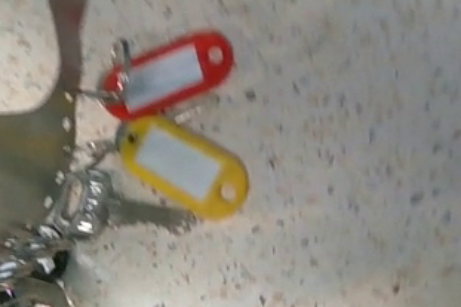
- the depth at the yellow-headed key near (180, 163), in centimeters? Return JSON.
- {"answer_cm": 19.8}
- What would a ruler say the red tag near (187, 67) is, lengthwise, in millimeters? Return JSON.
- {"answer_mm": 43}
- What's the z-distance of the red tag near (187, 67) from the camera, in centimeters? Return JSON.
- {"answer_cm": 20.4}
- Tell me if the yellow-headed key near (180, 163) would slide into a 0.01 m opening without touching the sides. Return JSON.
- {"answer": false}
